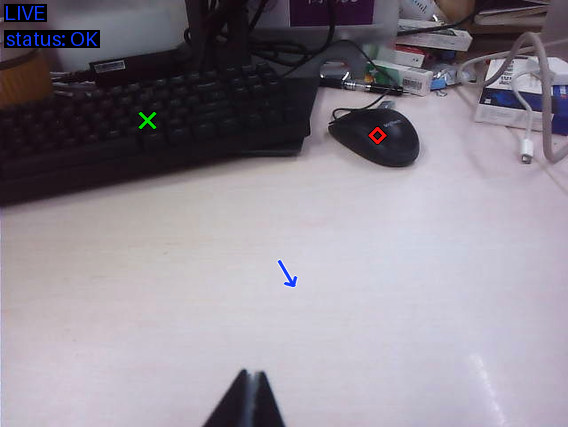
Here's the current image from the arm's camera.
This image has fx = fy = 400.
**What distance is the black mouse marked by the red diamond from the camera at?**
Roughly 39.1 cm.

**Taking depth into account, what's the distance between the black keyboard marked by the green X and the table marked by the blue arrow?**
Roughly 23.9 cm.

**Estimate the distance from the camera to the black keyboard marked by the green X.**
Roughly 40.4 cm.

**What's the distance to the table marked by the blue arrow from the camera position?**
Roughly 27.9 cm.

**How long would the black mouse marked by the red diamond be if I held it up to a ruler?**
Roughly 9.0 cm.

